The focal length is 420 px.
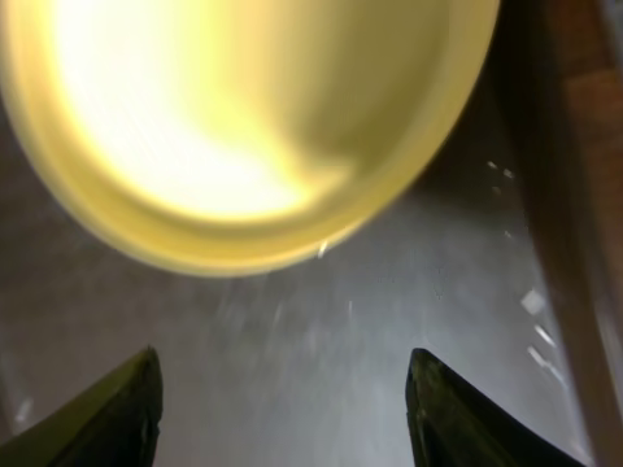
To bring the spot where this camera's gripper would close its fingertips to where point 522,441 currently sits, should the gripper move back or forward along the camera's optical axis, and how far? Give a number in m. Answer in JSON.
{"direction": "back", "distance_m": 0.030}

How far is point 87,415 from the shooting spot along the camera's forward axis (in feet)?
0.228

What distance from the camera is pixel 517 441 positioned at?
0.064 metres

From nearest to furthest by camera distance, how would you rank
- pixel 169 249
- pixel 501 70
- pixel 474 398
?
pixel 474 398, pixel 501 70, pixel 169 249

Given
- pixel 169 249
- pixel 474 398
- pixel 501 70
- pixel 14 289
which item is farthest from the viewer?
pixel 14 289

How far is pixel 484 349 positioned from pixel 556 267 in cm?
3.6

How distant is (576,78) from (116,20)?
166 millimetres

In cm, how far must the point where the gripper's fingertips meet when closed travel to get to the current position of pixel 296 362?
7.6

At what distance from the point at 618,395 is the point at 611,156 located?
0.248ft

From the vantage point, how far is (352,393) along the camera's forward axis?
165 millimetres

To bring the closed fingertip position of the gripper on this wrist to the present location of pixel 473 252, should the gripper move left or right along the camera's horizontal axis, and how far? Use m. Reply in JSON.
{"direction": "right", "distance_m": 0.061}

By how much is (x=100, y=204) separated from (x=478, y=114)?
146 mm

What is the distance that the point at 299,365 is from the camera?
0.169 metres

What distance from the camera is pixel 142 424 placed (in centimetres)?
9.0

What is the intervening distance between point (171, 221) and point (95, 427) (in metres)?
0.106

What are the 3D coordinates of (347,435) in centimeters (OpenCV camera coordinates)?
(1.4, 8.0, 16.8)

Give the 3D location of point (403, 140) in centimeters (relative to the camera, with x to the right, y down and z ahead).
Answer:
(3.0, -3.1, 14.1)

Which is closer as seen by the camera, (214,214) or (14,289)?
(214,214)

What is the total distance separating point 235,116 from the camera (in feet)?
0.515

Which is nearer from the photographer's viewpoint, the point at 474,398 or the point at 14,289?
the point at 474,398

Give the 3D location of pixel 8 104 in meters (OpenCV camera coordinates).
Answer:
(-0.142, -0.060, 0.185)

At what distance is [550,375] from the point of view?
14.6 centimetres

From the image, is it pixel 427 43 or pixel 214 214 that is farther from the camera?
pixel 214 214

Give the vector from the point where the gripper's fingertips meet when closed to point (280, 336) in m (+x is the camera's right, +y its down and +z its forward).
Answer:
(-0.005, 0.007, 0.074)

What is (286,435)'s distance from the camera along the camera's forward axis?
175mm

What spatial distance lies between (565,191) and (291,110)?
3.64 inches

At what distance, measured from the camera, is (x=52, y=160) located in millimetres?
165
